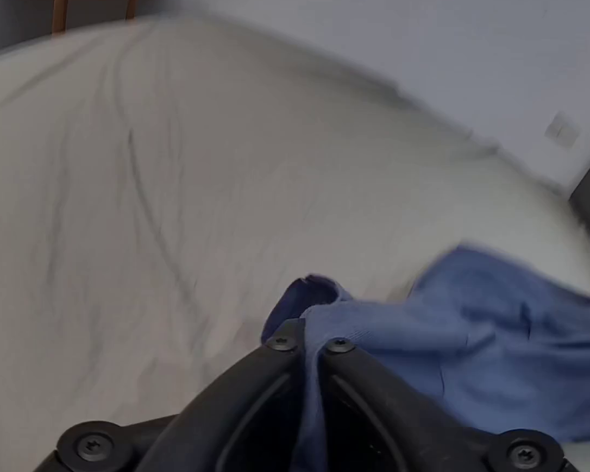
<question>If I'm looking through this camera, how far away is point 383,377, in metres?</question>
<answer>Depth: 0.078m.</answer>
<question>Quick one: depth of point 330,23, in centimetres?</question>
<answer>106.4cm.</answer>
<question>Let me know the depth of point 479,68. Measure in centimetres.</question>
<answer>Roughly 98.7cm.</answer>
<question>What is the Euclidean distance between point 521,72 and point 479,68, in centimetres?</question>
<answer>Estimated: 19.9cm.</answer>
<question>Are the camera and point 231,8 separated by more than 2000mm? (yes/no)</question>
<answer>No</answer>
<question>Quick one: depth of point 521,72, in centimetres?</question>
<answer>Close to 93.2cm.</answer>
